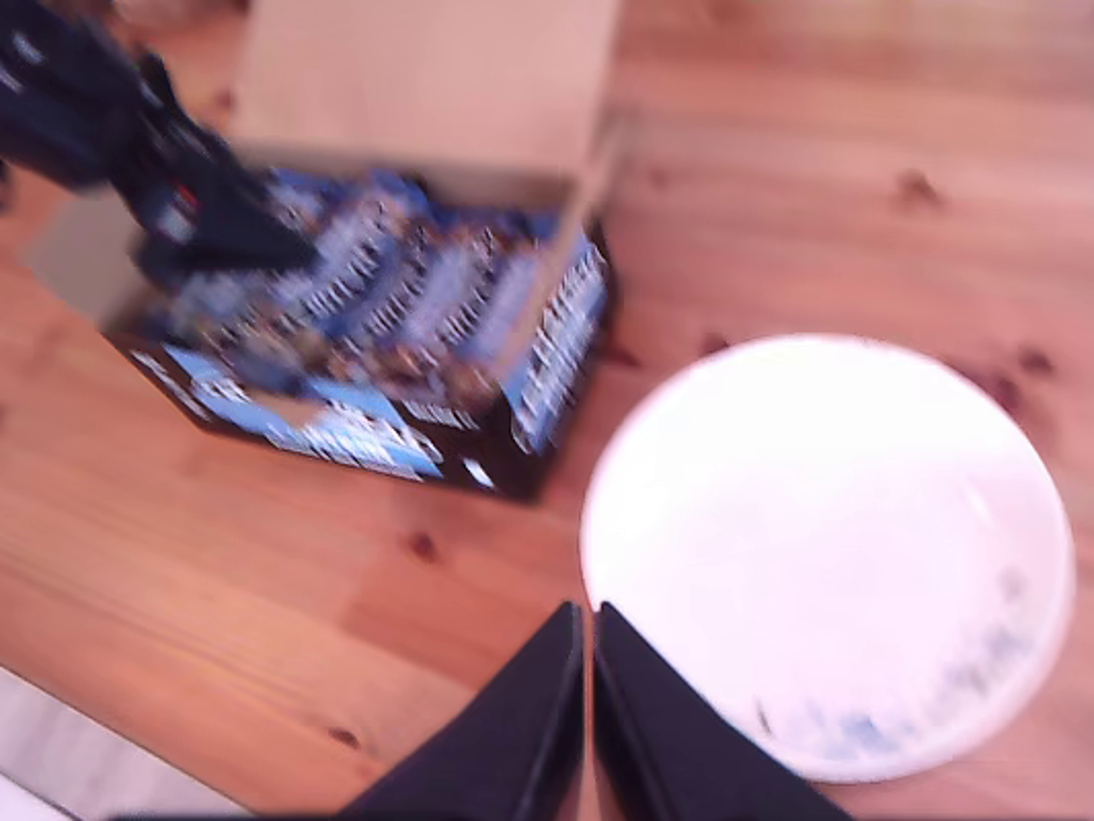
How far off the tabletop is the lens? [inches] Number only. 15.7
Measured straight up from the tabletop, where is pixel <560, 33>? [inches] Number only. 4.9
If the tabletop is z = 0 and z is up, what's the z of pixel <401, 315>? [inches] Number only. 2.4
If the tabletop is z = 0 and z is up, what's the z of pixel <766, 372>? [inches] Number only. 1.2
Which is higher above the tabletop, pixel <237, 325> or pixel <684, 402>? pixel <237, 325>
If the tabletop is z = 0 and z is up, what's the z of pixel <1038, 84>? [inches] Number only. 0.0
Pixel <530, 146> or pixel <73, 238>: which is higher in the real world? pixel <73, 238>
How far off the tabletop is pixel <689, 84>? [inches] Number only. 0.0
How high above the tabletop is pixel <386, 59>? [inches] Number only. 4.6
